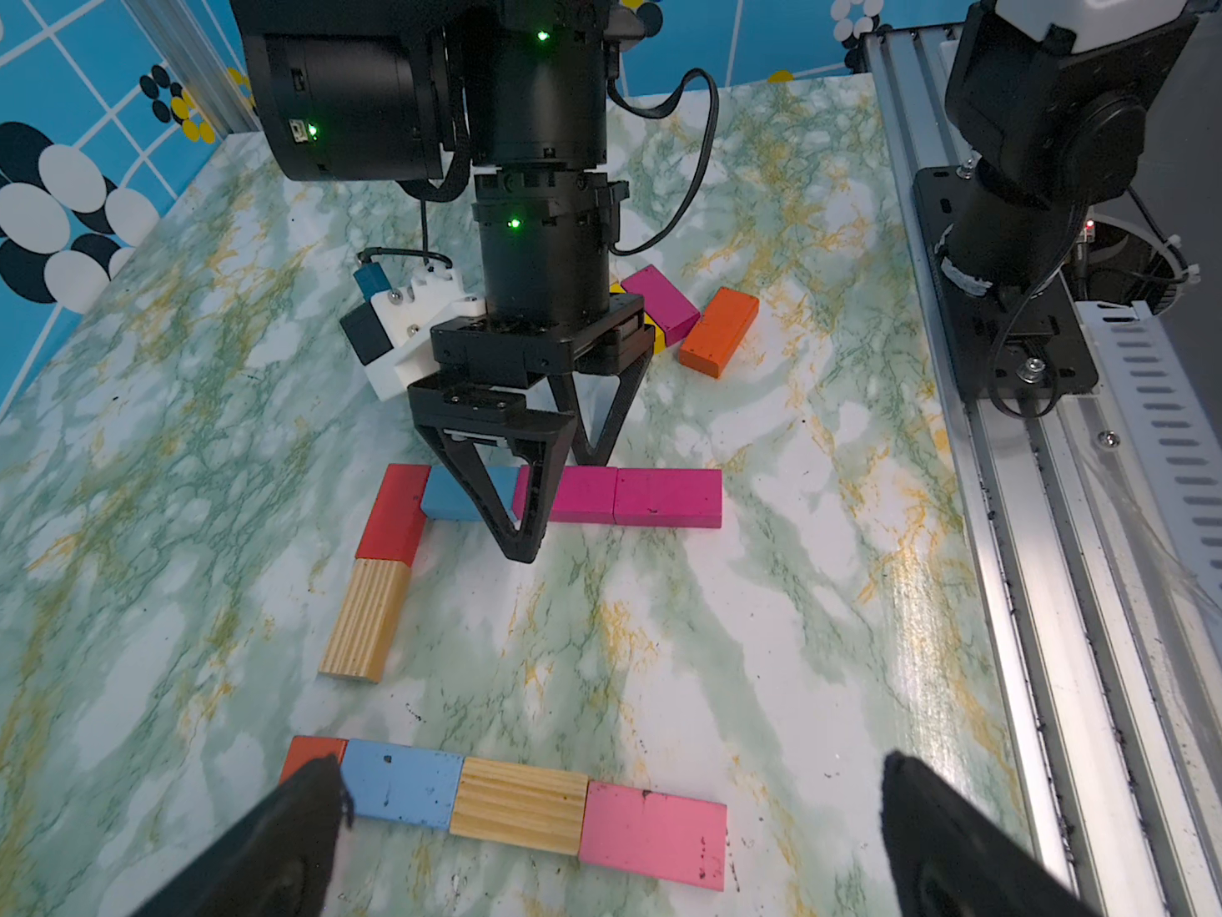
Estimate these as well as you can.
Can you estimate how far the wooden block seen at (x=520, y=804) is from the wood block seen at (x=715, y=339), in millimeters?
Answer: 271 millimeters
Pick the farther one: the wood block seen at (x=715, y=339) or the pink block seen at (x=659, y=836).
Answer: the wood block
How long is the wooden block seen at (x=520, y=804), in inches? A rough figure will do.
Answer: 2 inches
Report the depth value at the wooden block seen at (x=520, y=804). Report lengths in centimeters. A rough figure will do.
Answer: 25 centimeters
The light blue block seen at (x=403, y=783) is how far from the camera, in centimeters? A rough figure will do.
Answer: 26 centimeters
